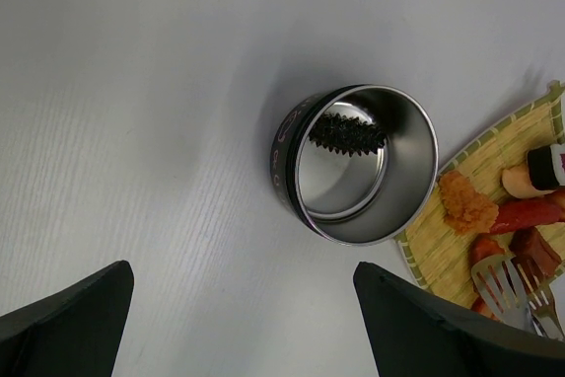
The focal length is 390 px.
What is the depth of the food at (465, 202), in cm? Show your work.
Actual size: about 4.1 cm
Endpoints: (447, 223), (477, 190)
Size in the image = sqrt((477 - 447)^2 + (223 - 190)^2) = 45 px
Distance from the camera = focal length * actual size / size in the image = 390 * 4.1 / 45 = 35.5 cm
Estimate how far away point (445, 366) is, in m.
0.083
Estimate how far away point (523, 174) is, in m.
0.379
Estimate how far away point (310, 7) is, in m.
0.300
